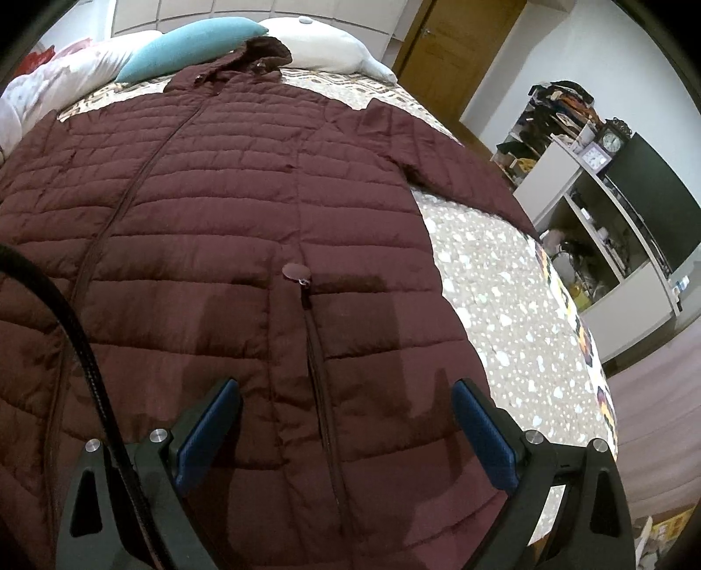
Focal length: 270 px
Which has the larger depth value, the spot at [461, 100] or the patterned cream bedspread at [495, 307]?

The spot at [461, 100].

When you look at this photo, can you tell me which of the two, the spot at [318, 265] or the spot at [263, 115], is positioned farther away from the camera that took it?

the spot at [263, 115]

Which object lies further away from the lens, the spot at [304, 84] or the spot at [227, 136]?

The farther one is the spot at [304, 84].

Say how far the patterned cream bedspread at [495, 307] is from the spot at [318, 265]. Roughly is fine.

The distance is about 16 cm.

